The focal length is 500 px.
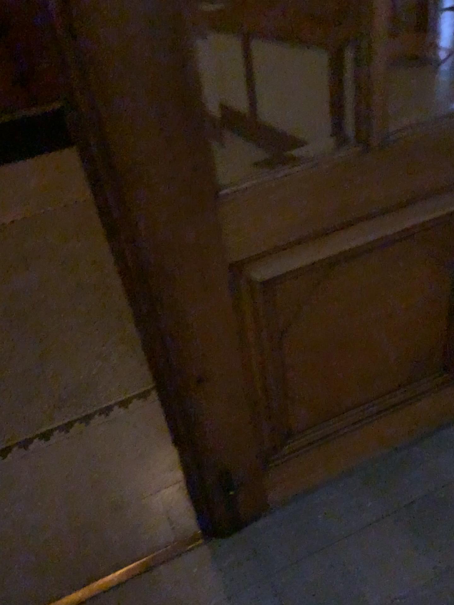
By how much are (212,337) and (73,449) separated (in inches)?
41.3

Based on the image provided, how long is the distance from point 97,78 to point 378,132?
58 cm

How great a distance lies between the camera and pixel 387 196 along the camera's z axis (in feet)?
3.65

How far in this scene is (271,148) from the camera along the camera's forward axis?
4.05 meters

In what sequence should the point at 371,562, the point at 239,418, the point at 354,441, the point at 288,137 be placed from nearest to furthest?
the point at 239,418 → the point at 371,562 → the point at 354,441 → the point at 288,137

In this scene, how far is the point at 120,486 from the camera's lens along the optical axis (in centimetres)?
170

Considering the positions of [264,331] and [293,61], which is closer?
[264,331]

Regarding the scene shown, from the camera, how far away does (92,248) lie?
127 inches

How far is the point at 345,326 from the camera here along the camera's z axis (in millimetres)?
1275

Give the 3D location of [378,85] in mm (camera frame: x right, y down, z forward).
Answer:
(318, -440, 1042)

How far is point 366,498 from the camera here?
153cm

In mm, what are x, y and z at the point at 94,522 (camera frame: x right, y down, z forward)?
(-422, 727, 1605)

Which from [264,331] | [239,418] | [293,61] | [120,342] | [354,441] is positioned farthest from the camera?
[293,61]

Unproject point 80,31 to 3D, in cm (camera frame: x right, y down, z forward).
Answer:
(-21, -38, 72)

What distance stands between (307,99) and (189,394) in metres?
2.75

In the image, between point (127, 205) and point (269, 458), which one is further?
point (269, 458)

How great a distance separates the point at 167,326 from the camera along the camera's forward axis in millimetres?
1047

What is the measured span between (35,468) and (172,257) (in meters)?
1.26

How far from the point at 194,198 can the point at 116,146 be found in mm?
171

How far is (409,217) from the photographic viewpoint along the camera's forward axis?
46.1 inches

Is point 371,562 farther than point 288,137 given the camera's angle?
No

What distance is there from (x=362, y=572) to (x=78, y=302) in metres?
1.92

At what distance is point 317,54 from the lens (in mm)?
3129
